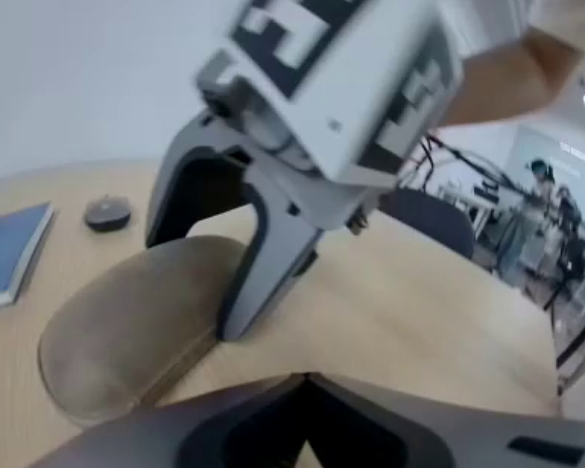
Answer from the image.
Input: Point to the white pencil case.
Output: I can't spot any white pencil case.
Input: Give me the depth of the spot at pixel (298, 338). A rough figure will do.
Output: roughly 16 centimeters
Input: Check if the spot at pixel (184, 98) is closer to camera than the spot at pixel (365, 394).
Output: no
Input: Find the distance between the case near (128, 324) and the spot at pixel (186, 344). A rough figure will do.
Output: roughly 3 centimeters
